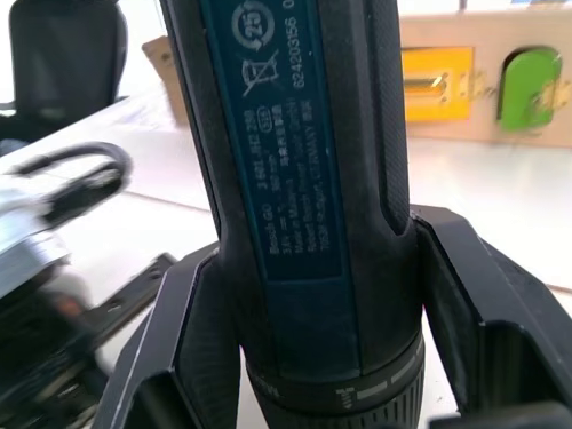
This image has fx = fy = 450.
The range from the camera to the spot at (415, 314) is 3 inches.
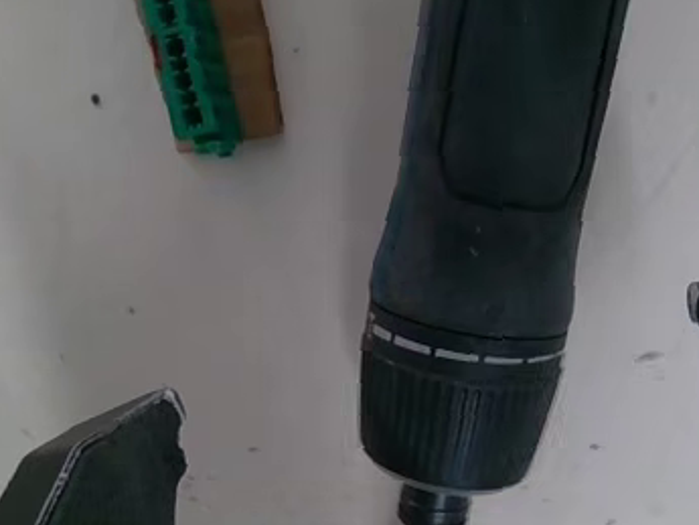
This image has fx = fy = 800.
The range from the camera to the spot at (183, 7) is 6 inches.
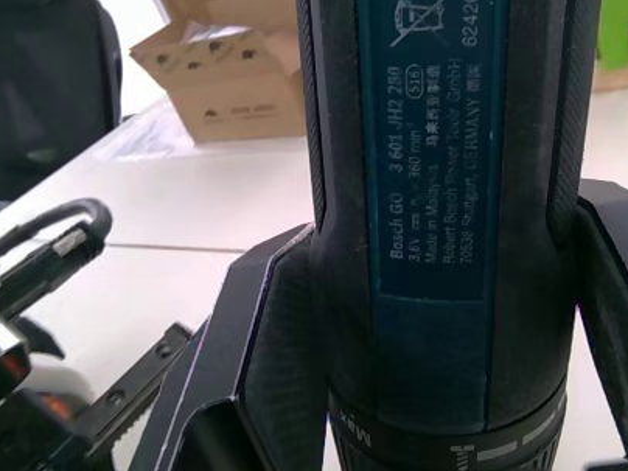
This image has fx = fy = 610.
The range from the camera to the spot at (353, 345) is 3 inches.
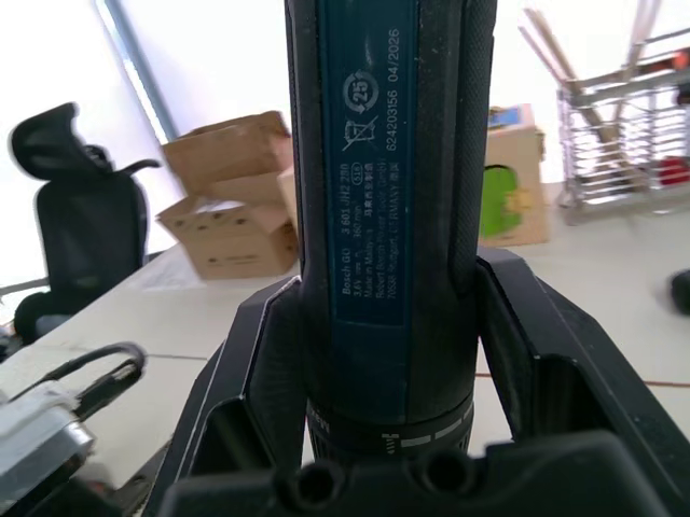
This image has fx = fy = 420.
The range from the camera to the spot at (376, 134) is 3 inches.
